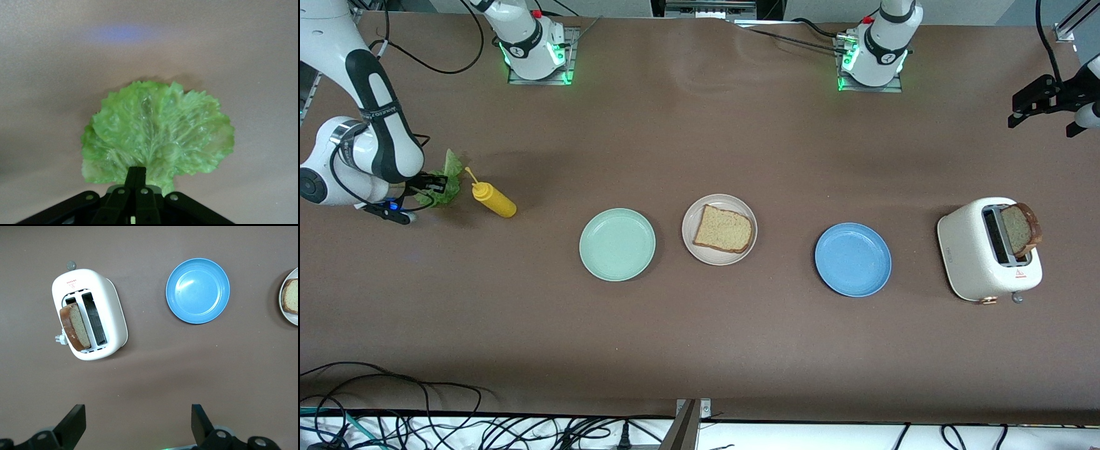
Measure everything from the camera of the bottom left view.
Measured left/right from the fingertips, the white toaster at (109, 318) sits 9 centimetres to the left.
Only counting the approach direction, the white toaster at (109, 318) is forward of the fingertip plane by 28 centimetres.
